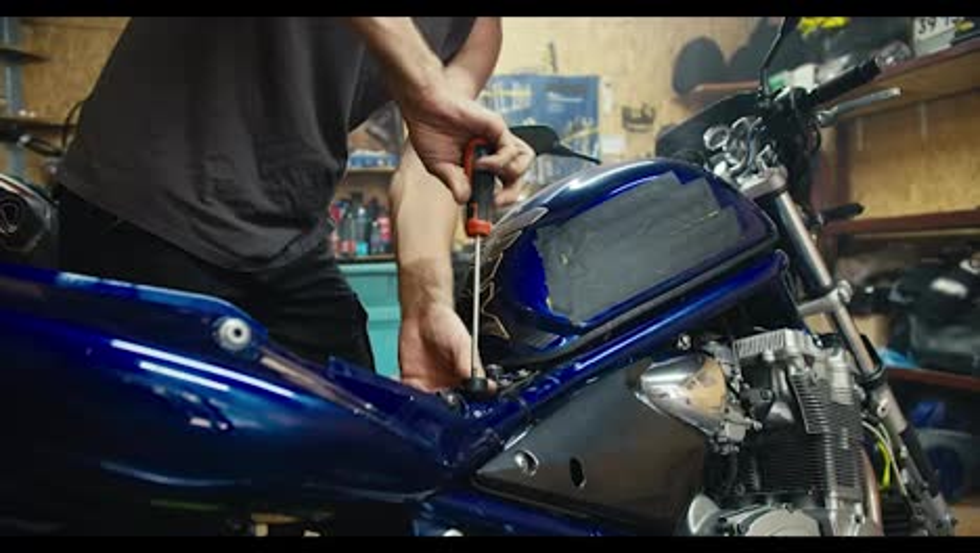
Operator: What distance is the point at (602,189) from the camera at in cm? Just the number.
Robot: 128.3
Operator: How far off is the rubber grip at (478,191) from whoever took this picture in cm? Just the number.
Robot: 103.9
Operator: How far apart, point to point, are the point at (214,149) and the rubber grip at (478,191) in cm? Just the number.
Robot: 29.3
